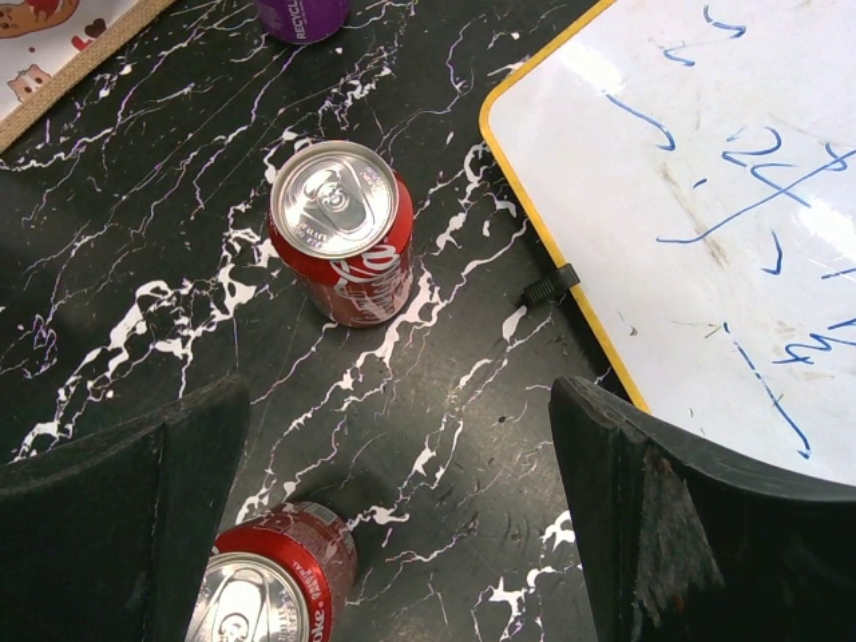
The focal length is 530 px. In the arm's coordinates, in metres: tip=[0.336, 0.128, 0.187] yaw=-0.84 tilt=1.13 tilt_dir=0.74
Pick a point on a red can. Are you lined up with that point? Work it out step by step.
Red can: at (340, 221)
Going straight down, the gripper lands at: (407, 426)
Gap right in the picture ≈ -0.028 m
Gap up in the picture ≈ 0.076 m
Picture right, in the arm's axes = (cos(yaw), sin(yaw)) = (cos(-0.84), sin(-0.84)) = (0.667, -0.745)
Picture up, in the arm's axes = (-sin(yaw), cos(yaw)) = (0.745, 0.667)
Move = gap right × picture right + gap up × picture up = -0.028 × (0.667, -0.745) + 0.076 × (0.745, 0.667) = (0.038, 0.072) m
New position = tip + move = (0.336, 0.128) + (0.038, 0.072) = (0.374, 0.200) m
Distance to move = √(0.038² + 0.072²) = 0.081 m
Lined up (within 0.02 m)? 0.081 ≥ 0.02, so no
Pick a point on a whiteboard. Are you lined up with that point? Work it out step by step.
Whiteboard: at (673, 143)
Going straight down, the gripper lands at: (407, 426)
Gap right in the picture ≈ 0.140 m
Gap up in the picture ≈ 0.142 m
Picture right, in the arm's axes = (cos(yaw), sin(yaw)) = (cos(-0.84), sin(-0.84)) = (0.667, -0.745)
Picture up, in the arm's axes = (-sin(yaw), cos(yaw)) = (0.745, 0.667)
Move = gap right × picture right + gap up × picture up = 0.140 × (0.667, -0.745) + 0.142 × (0.745, 0.667) = (0.199, -0.010) m
New position = tip + move = (0.336, 0.128) + (0.199, -0.010) = (0.535, 0.118) m
Distance to move = √(0.199² + (-0.010)²) = 0.199 m
Lined up (within 0.02 m)? 0.199 ≥ 0.02, so no
